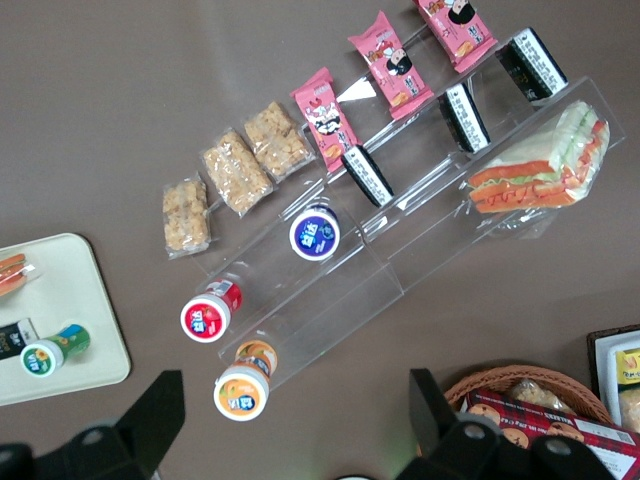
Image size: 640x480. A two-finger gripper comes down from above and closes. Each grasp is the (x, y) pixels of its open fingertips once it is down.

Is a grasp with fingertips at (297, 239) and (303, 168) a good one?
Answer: No

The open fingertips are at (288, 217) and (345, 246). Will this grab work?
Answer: Yes

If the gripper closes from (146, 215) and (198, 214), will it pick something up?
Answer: No

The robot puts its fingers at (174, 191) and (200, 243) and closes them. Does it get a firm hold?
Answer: No

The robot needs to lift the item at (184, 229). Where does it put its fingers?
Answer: [[161, 213], [218, 229]]

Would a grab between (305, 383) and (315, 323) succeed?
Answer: No

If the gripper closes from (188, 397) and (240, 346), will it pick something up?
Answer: No

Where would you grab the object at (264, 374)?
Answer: [[215, 367], [270, 404]]

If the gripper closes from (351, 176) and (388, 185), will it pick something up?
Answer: No

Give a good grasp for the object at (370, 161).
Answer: [[348, 188], [385, 163]]

